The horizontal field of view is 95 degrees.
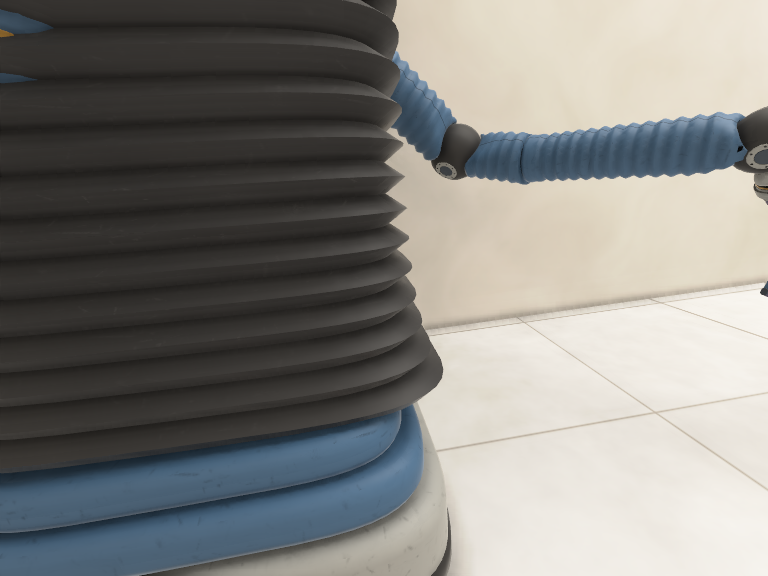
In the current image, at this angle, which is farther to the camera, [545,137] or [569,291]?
[569,291]

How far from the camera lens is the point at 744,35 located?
106.3cm

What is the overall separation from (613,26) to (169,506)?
4.778 feet

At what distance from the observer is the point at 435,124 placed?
27.63 inches

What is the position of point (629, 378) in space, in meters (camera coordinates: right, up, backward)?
(0.562, -0.207, -0.803)

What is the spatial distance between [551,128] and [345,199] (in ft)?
3.26

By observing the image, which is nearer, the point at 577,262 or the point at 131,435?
the point at 131,435

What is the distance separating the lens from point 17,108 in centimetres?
25.6

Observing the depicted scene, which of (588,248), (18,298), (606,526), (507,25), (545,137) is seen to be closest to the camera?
(18,298)

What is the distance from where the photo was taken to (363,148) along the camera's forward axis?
0.32 m

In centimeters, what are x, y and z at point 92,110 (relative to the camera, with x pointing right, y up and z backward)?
(-22.0, 13.4, -26.4)

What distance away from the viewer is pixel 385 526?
362 mm

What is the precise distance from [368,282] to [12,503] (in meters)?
0.38

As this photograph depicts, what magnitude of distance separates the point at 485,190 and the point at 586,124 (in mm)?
364

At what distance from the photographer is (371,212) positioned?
32.7cm

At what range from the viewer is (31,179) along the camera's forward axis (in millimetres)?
276

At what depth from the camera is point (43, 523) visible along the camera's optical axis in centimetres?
31.8

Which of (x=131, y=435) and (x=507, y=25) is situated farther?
(x=507, y=25)

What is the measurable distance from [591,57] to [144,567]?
1426mm

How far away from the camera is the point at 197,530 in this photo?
32.4 centimetres

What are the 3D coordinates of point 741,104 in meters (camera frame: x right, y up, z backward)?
(1.140, 0.585, -1.118)

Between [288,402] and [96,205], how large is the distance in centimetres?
23.6

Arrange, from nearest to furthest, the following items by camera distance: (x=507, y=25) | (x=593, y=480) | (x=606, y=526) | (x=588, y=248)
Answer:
(x=606, y=526) → (x=593, y=480) → (x=507, y=25) → (x=588, y=248)
